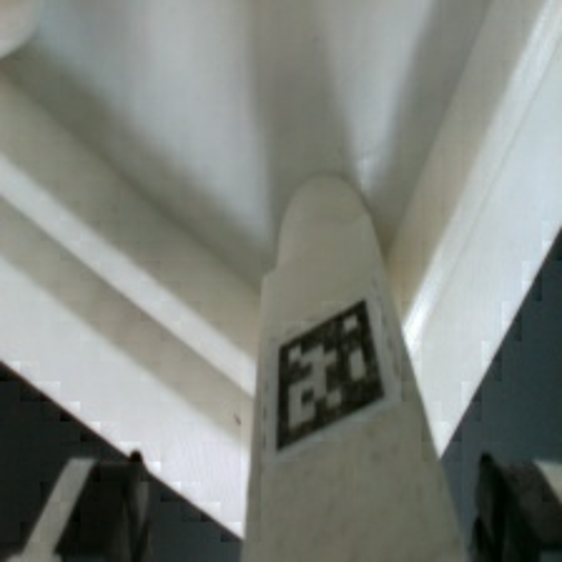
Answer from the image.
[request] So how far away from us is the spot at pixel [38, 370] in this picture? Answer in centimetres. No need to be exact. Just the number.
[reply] 12
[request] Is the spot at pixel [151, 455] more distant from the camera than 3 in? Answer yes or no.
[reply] Yes
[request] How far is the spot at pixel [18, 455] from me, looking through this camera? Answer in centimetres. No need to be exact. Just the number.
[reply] 16
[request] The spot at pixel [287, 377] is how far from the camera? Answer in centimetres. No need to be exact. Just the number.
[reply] 8
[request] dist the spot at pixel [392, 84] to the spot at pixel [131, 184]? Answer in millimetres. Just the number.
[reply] 85
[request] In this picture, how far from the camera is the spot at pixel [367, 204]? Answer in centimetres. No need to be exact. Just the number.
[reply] 13
